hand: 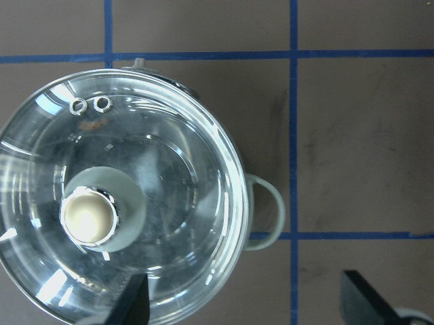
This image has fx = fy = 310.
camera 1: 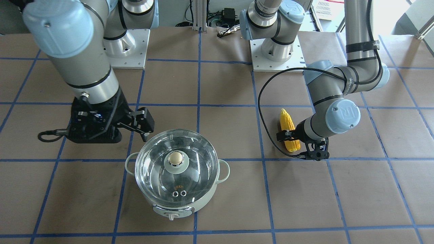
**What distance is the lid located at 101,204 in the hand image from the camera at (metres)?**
Depth: 0.237 m.

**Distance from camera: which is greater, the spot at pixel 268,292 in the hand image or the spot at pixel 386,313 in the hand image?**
the spot at pixel 268,292 in the hand image

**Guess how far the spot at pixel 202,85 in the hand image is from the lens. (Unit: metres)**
It's 0.410 m away.

